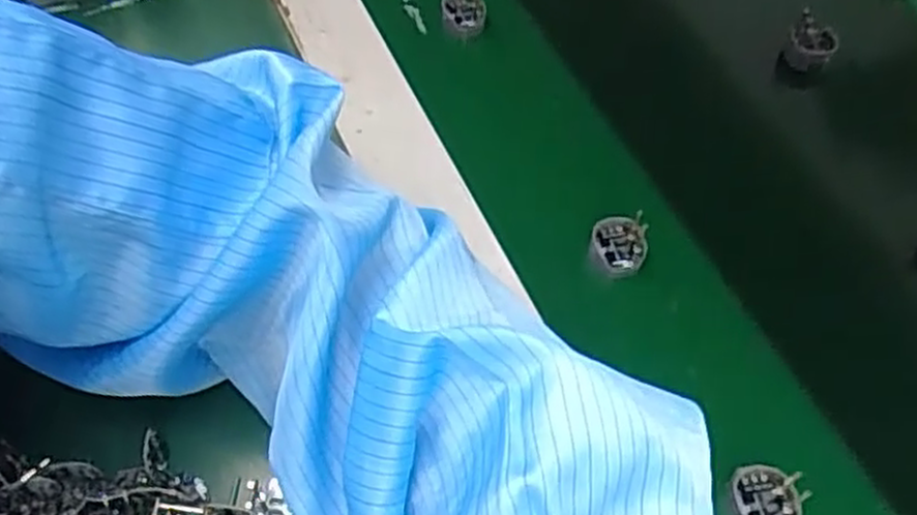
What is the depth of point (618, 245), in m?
0.40
